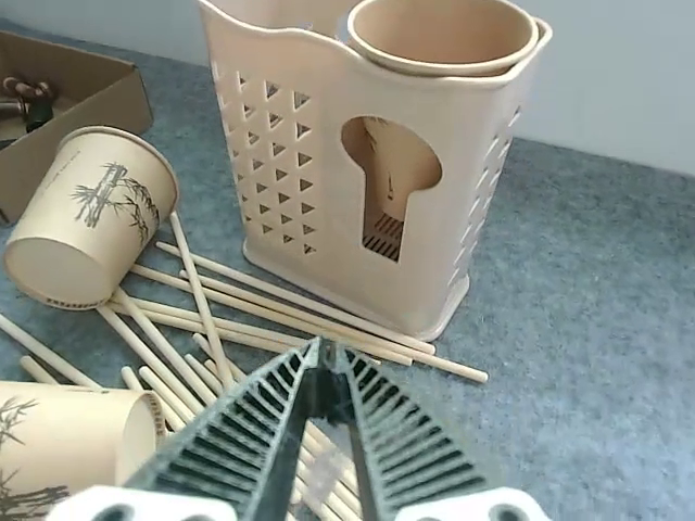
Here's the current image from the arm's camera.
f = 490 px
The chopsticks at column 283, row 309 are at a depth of 28.7 centimeters.
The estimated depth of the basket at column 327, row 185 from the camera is 23.8 centimeters.
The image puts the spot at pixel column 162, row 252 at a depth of 32.0 centimeters.
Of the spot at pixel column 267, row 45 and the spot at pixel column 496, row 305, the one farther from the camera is the spot at pixel column 496, row 305.
